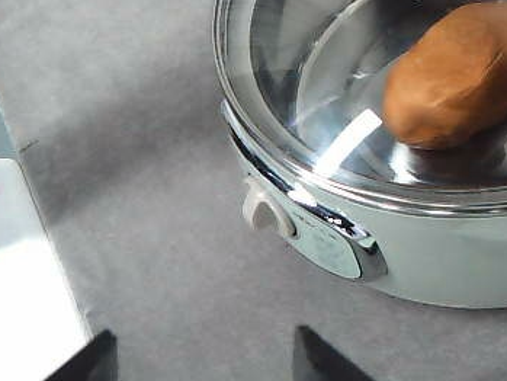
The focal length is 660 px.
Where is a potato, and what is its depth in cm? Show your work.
Location: (478, 63)
Edge pixels: (427, 32), (503, 118)
Size in pixels = √((503 - 427)² + (118 - 32)²) = 115 px
Actual size ≈ 6.0 cm
Distance from the camera = focal length × actual size / size in pixels = 660 × 6.0 / 115 = 34.4 cm
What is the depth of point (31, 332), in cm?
46.2
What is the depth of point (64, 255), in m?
0.481
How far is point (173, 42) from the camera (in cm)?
53.9
